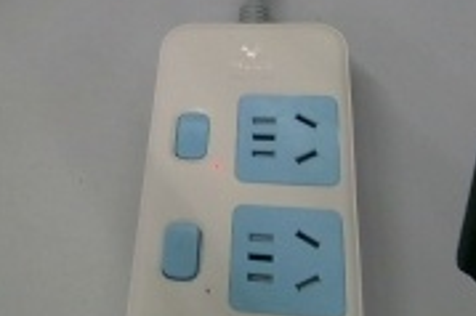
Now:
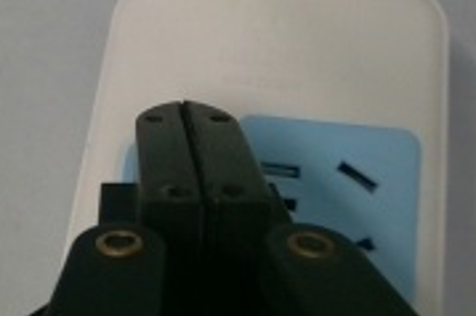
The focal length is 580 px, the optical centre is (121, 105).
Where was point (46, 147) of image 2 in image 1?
[112, 139]
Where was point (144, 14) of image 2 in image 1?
[179, 47]
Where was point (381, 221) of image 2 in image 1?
[320, 142]
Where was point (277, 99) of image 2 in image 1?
[259, 86]
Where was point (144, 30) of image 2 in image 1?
[180, 56]
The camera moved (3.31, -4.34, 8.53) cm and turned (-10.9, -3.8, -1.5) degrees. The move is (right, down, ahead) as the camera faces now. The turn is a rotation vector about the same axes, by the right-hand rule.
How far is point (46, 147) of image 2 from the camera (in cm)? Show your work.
Same point in image 1: (112, 139)
Lens distortion: small
With the camera's turn undone = (112, 139) rotated by (10.9, 3.8, 1.5) degrees = (151, 28)
Shift in y = 28 − 147 = -119 px
Pixels from centre = 28 − 105 = -77 px
Depth = (focal length × move down − pixels from centre × move ahead) ÷ shift = (580 × (-4.34) − (-77) × 8.53) ÷ (-119) = (-2517.2 − (-656.81)) ÷ (-119) = -1860.39 ÷ (-119) = 15.6 cm
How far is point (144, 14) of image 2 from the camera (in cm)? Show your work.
Same point in image 1: (179, 47)
Lens distortion: small
With the camera's turn undone = (179, 47) rotated by (10.9, 3.8, 1.5) degrees = (224, -67)
Shift in y = -67 − 14 = -81 px
Pixels from centre = -67 − 105 = -172 px
Depth = (focal length × move down − pixels from centre × move ahead) ÷ shift = (580 × (-4.34) − (-172) × 8.53) ÷ (-81) = (-2517.2 − (-1467.16)) ÷ (-81) = -1050.04 ÷ (-81) = 13.0 cm
